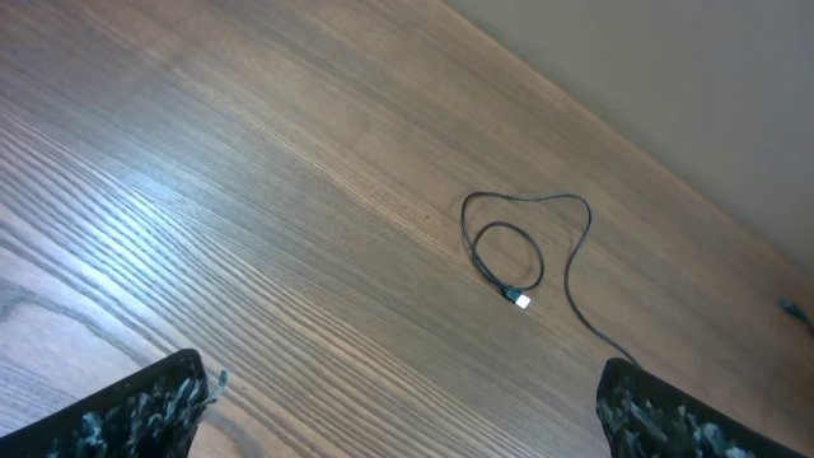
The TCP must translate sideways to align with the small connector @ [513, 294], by 0.120 metres to the right.
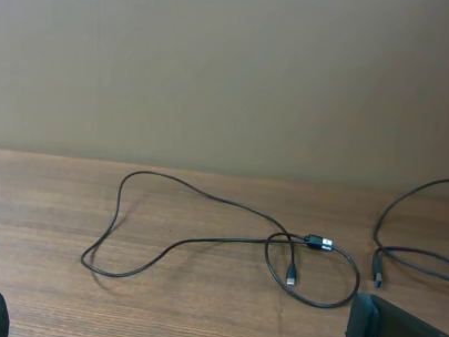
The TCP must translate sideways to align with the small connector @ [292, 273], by 0.119 metres to the right.
